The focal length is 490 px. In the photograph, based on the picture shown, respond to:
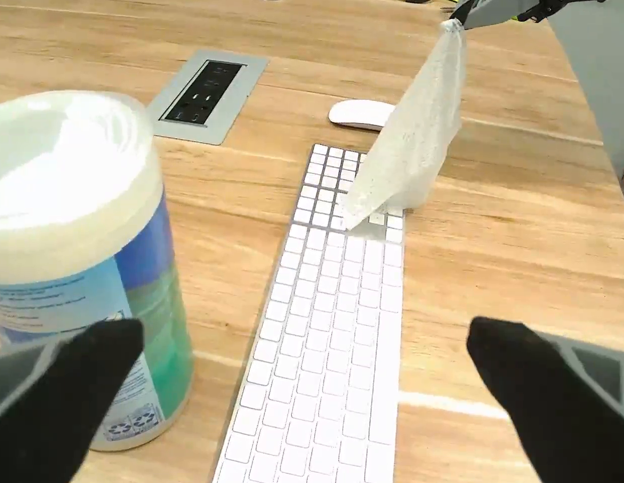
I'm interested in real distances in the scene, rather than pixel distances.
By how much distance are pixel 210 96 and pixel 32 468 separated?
2.073 ft

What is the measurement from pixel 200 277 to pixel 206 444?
147 millimetres

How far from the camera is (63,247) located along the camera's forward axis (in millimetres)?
188

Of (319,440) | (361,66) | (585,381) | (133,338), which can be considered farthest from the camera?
(361,66)

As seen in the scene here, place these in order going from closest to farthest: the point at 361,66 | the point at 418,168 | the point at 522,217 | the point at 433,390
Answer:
the point at 433,390 → the point at 418,168 → the point at 522,217 → the point at 361,66

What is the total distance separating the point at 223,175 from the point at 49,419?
469 mm

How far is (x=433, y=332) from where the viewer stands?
414mm

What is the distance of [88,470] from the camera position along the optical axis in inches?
12.34

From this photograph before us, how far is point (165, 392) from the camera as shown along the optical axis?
304 millimetres

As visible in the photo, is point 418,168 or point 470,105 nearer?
point 418,168

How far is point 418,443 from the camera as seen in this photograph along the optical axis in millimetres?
347

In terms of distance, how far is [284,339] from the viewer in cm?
38.6

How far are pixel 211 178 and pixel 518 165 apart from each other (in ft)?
1.225

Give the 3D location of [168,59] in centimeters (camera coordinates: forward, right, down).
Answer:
(72.2, -22.2, -27.8)

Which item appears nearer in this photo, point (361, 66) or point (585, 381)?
point (585, 381)

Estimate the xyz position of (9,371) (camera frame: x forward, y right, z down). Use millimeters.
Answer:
(78, -50, 22)

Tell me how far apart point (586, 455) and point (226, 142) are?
0.548 meters

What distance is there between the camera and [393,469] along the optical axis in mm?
330

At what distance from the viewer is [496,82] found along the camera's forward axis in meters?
0.749

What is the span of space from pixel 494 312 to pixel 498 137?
299mm

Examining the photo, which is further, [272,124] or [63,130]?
[272,124]

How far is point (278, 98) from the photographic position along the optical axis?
66.0cm

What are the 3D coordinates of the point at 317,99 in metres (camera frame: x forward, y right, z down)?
(0.668, 0.009, -0.197)
